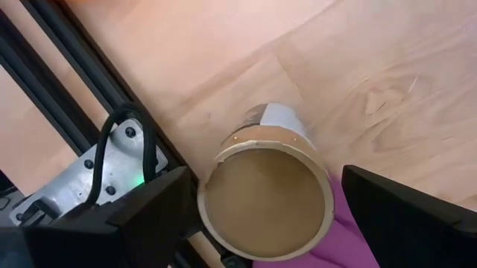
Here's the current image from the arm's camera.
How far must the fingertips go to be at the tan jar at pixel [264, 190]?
0.007 meters
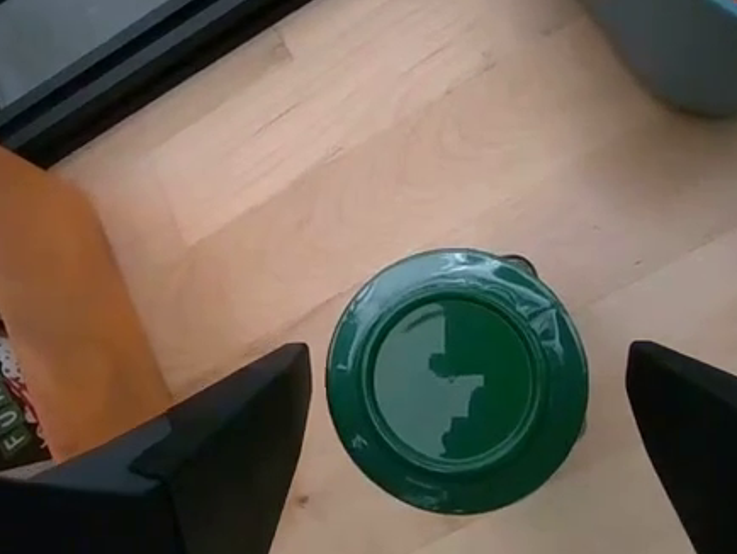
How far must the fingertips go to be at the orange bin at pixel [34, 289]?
0.145 meters
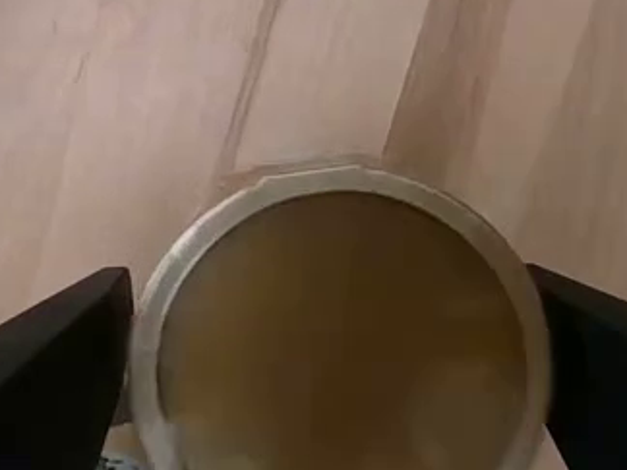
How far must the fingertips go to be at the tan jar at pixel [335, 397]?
0.020 meters
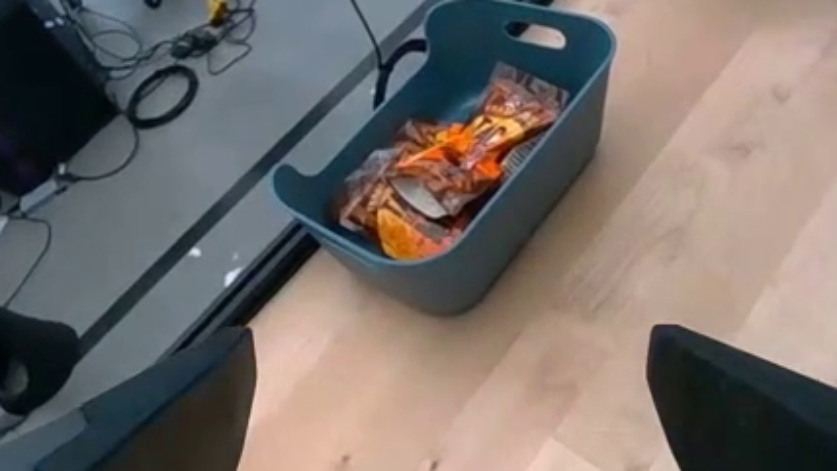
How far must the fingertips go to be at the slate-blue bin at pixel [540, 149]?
0.252 meters
